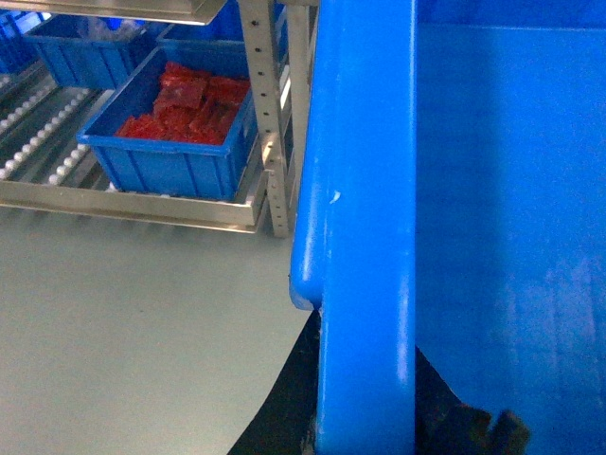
<question>distance camera the blue box @ 170,157
Measure in cm. Roughly is fine.</question>
<answer>92 cm.</answer>
<question>I want to know how far pixel 489,92 is from the camera. Measure in cm. Roughly is fine.</question>
<answer>25 cm.</answer>
<question>Which one's further back, pixel 453,59 or pixel 183,166?</question>
<answer>Pixel 183,166.</answer>
